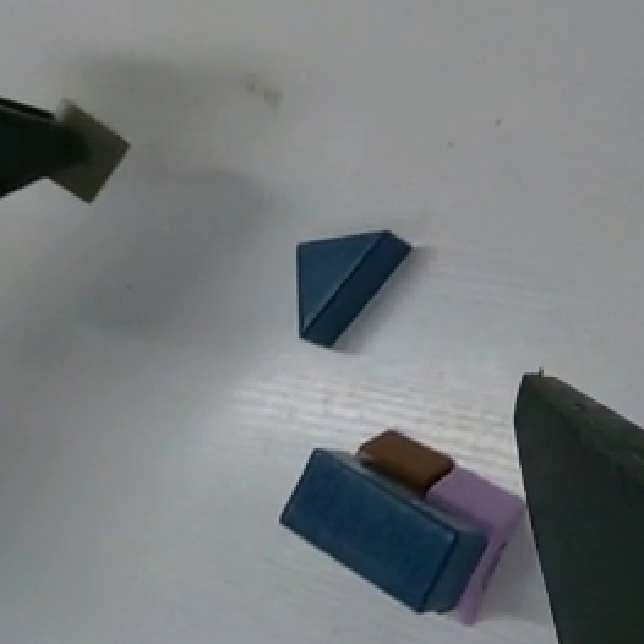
Input: If the lavender block at <464, 493> were pushed sideways toward the image's middle, would it go right or left?
Output: left
Input: Suppose two grippers wait at opposite side edges of the image. Which one, right or left, has the shorter reach to the lavender block at <464, 493>?
Output: right
